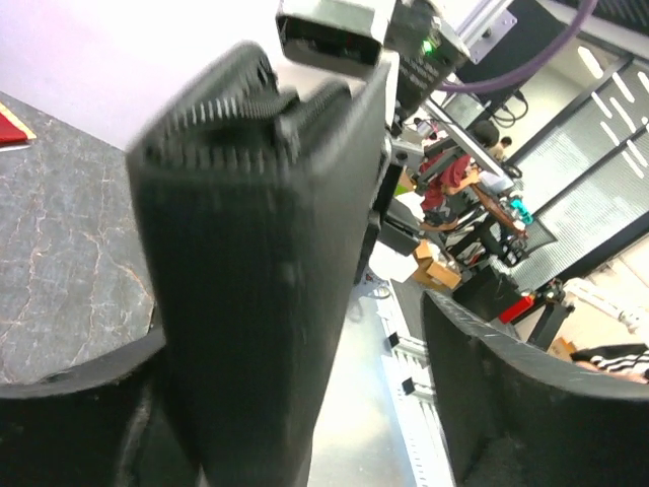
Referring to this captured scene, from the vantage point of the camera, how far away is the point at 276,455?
3.61 inches

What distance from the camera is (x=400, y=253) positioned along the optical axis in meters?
1.017

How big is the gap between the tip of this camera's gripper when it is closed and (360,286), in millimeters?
753

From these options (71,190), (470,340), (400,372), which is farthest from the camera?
(400,372)

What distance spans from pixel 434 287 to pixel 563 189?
1.874 m

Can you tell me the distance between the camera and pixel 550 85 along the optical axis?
4.364 metres

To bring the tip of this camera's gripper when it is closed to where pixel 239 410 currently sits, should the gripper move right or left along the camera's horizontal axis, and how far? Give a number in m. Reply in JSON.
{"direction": "left", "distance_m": 0.017}

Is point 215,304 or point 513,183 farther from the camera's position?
point 513,183

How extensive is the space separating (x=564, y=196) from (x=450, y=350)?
15.715ft

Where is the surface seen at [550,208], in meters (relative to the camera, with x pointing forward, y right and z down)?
(4.244, 2.360, -0.392)

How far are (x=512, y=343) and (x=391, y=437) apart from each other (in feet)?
2.236

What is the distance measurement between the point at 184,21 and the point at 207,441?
735 mm

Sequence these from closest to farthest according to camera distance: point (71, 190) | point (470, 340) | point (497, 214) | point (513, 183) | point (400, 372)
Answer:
point (470, 340)
point (71, 190)
point (400, 372)
point (497, 214)
point (513, 183)

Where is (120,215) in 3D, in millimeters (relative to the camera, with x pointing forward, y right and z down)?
(632, -337, -47)

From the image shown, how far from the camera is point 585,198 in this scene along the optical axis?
4058mm

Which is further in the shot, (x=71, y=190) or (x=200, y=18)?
(x=200, y=18)

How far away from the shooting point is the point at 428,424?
2.548ft

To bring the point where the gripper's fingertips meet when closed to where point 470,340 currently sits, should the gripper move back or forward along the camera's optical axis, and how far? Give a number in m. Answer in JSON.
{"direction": "back", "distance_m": 0.052}

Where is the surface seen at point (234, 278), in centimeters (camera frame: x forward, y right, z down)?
(6.6, -1.6, 0.6)

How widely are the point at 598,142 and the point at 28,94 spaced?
4.806 meters

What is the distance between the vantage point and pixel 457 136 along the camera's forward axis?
40.62 inches

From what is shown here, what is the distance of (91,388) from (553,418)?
0.072 metres

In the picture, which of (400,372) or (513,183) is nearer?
(400,372)

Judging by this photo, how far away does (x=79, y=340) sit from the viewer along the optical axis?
0.464 m

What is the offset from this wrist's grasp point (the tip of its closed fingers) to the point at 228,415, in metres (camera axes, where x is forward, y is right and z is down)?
(-0.065, -0.020, 0.018)

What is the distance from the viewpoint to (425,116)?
1.050 metres

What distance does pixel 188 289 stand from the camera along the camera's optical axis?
6.8 centimetres
